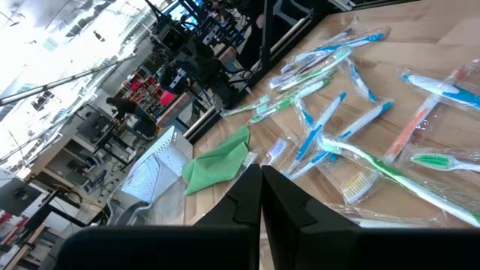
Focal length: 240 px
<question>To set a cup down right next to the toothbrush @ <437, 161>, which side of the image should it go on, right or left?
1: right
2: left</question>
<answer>1: right</answer>
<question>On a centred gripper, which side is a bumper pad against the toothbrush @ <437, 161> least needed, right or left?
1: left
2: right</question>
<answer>1: left</answer>
